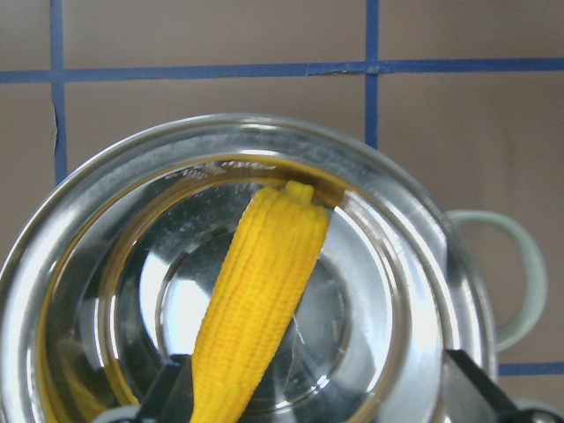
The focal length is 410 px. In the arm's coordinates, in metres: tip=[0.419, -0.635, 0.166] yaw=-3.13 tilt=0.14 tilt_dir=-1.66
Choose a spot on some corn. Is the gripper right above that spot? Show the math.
Corn: pixel (278, 237)
Spot straight below the gripper: (300, 300)
Error right in the picture: about -0.013 m
Error up in the picture: about 0.047 m
Picture right, in the arm's axes = (cos(yaw), sin(yaw)) = (cos(-3.13), sin(-3.13)) = (-1.000, -0.012)
Picture up, in the arm's axes = (-sin(yaw), cos(yaw)) = (0.012, -1.000)
Move = error right * picture right + error up * picture up = -0.013 * (-1.000, -0.012) + 0.047 * (0.012, -1.000) = (0.014, -0.047) m
Target = tip + move = (0.419, -0.635) + (0.014, -0.047) = (0.433, -0.682) m
Distance to move = sqrt(0.014^2 + (-0.047)^2) = 0.049 m
Lined up (within 0.02 m)? 0.049 >= 0.02, so no
